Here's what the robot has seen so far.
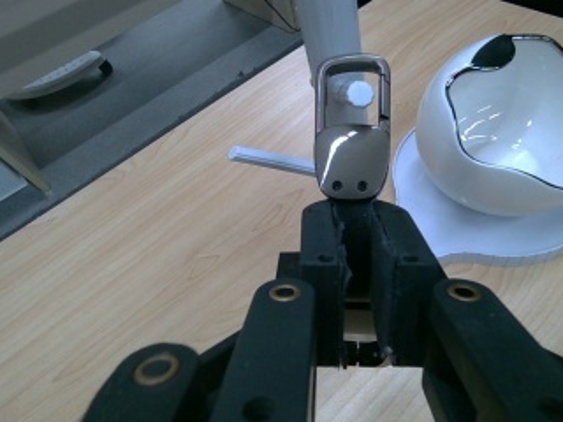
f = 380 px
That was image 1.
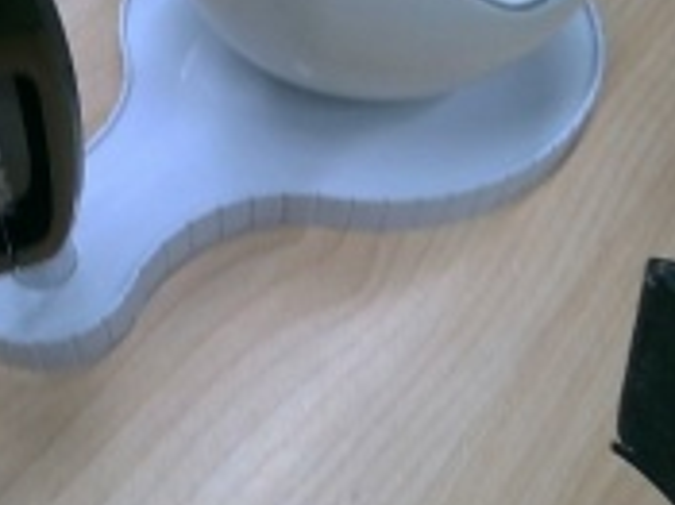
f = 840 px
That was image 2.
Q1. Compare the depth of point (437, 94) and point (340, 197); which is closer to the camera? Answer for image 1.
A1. Point (340, 197).

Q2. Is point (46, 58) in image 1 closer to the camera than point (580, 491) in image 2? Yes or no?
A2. No.

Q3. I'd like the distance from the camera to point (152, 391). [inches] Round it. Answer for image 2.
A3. About 9 in.

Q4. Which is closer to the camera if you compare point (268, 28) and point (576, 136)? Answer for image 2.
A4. Point (268, 28).

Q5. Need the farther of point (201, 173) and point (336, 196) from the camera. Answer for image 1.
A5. Point (201, 173).

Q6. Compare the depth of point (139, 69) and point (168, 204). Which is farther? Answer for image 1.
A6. Point (139, 69).

